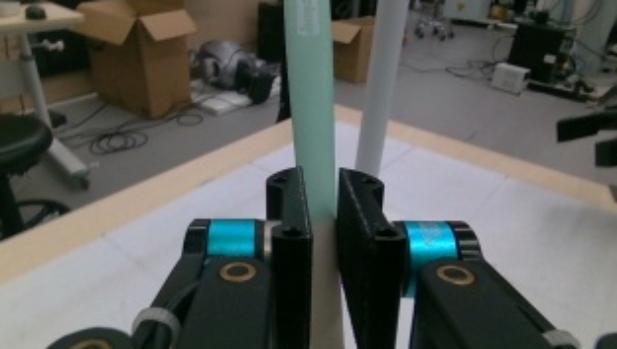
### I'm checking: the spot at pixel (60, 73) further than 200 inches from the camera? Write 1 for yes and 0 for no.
0

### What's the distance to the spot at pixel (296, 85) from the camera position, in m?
0.120 metres

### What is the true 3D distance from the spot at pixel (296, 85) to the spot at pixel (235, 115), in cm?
224.0 centimetres

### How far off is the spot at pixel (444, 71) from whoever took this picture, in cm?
333.1 centimetres

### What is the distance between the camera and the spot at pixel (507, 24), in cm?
488.8 centimetres

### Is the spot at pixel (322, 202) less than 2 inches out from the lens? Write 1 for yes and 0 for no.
0

